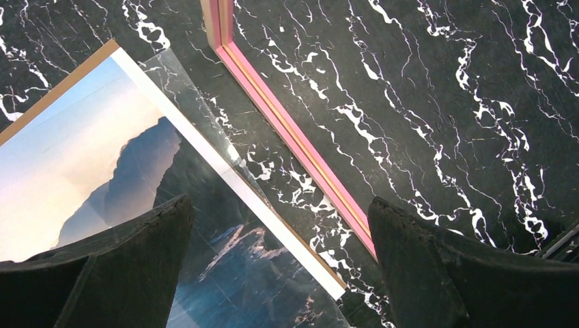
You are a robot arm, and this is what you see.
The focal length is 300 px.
In this photo, of the point at (148, 106) and the point at (452, 223), the one closer to the camera is the point at (148, 106).
The straight-line distance between the point at (313, 216) and the point at (21, 20) is 395 millimetres.
The z-distance from the camera to the point at (496, 53) is 387 millimetres.
The distance between the lens and the point at (347, 65) is 365 millimetres.
The distance between the lens and the point at (313, 216) is 367 millimetres.
The point at (21, 20) lies at roughly 319 millimetres from the camera.
Relative to the camera, the point at (328, 209) sits at a depth of 369 millimetres.
